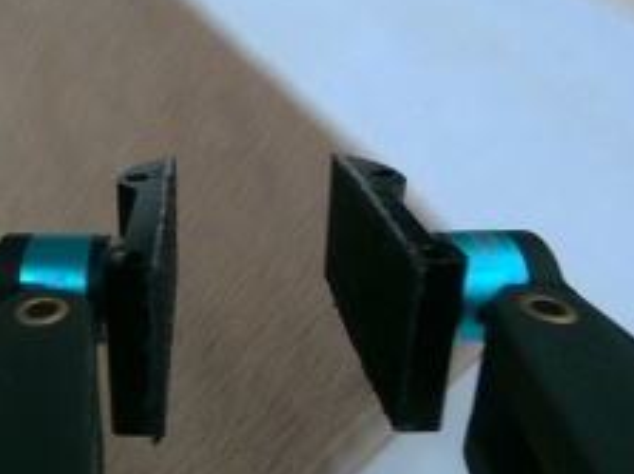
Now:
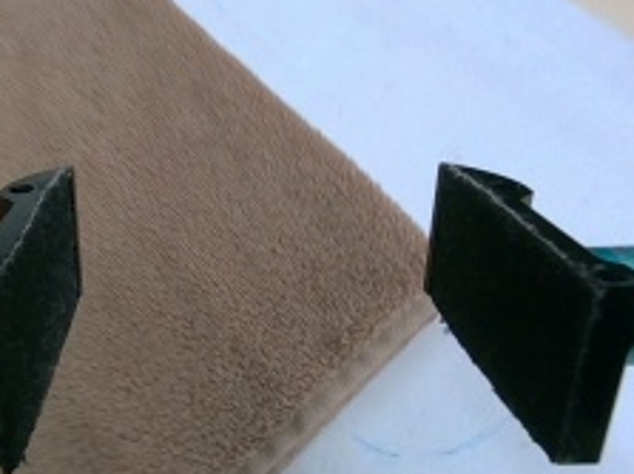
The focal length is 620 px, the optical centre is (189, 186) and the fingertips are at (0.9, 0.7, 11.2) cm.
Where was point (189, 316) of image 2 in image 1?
[202, 351]
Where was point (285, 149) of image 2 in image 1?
[318, 160]
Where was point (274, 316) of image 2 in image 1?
[295, 352]
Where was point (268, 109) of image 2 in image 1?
[300, 119]
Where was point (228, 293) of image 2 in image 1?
[245, 326]
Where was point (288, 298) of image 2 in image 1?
[312, 332]
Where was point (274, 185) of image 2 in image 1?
[304, 201]
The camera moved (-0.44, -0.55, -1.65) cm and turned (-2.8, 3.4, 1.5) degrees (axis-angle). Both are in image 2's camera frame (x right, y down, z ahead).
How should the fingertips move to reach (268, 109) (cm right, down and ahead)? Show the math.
Same point in image 1: (300, 119)
Lens distortion: small
Without the rotation = (300, 119) rotated by (2.8, -3.4, -1.5) degrees = (261, 86)
Parallax in y = 86 - 109 = -23 px
Pixels from centre = 86 - 186 = -100 px
Depth = (focal length × move down - pixels from centre × move ahead) / parallax = (620 × (-0.55) - (-100) × (-1.65)) / (-23) = (-341 - 165) / (-23) = -506 / (-23) = 22.0 cm
Right of the camera = (x - centre x) × depth / focal length = (268 - 189) × 22.0 / 620 = 2.8 cm
Down from the camera = (y - centre y) × depth / focal length = (109 - 186) × 22.0 / 620 = -2.7 cm
Offset = (right, down, depth) - fingertips = (2.8, -2.7, 22.0) - (0.9, 0.7, 11.2) = (1.9, -3.4, 10.8) cm
Between the fingers? no
